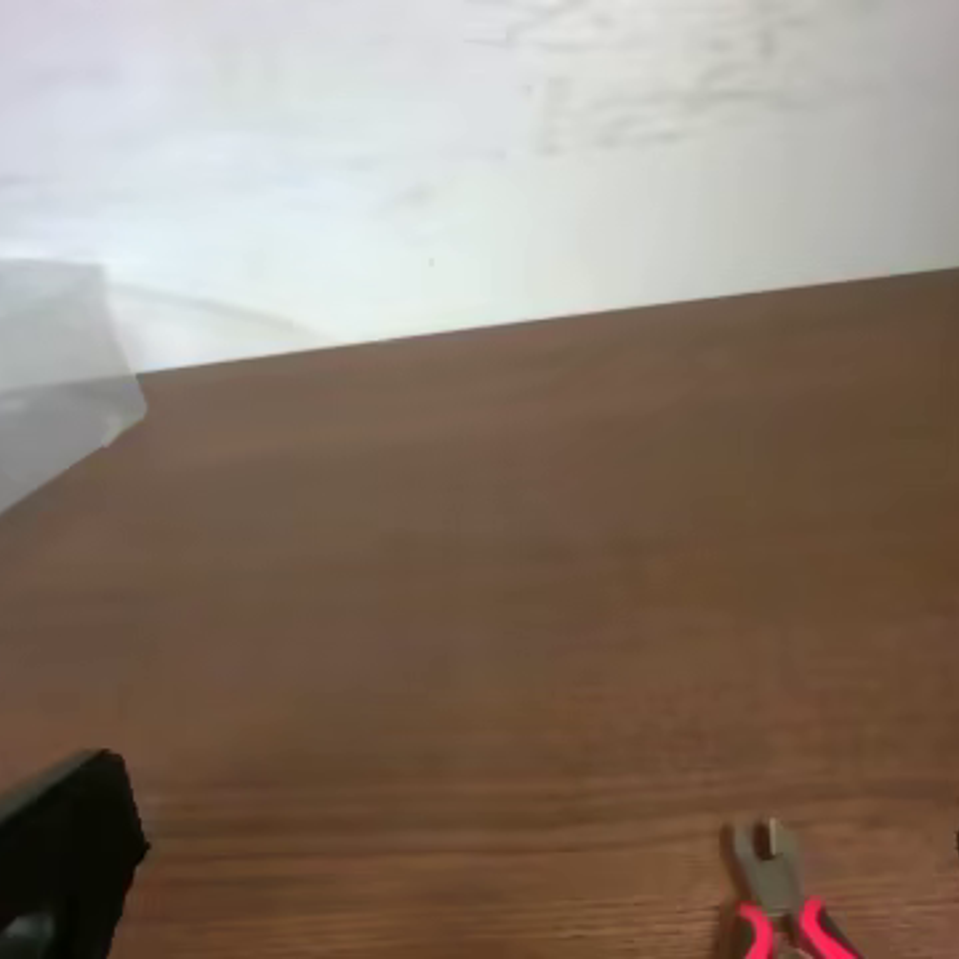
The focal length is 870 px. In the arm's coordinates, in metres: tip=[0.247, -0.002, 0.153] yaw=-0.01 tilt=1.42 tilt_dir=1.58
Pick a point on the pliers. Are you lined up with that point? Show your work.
Pliers: pixel (771, 917)
Where the gripper would land, going straight down: below the picture
Error right in the picture ≈ 0.044 m
Error up in the picture ≈ 0.074 m
Picture right, in the arm's axes = (cos(yaw), sin(yaw)) = (cos(-0.01), sin(-0.01)) = (1.000, -0.010)
Picture up, in the arm's axes = (-sin(yaw), cos(yaw)) = (0.010, 1.000)
Move = error right × picture right + error up × picture up = 0.044 × (1.000, -0.010) + 0.074 × (0.010, 1.000) = (0.045, 0.074) m
New position = tip + move = (0.247, -0.002) + (0.045, 0.074) = (0.292, 0.072) m
Distance to move = √(0.045² + 0.074²) = 0.087 m
Lined up (within 0.02 m)? 0.087 ≥ 0.02, so no
